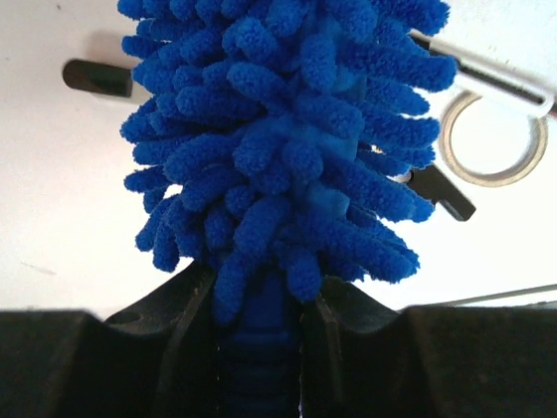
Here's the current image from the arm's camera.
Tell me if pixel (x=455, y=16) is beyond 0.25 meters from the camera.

Yes.

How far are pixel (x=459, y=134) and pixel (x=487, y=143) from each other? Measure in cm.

3 centimeters.

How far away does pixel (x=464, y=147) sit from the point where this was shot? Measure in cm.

37 centimeters.

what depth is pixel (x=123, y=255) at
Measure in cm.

42 centimeters.

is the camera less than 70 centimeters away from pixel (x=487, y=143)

Yes.

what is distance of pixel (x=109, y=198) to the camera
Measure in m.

0.41 meters.

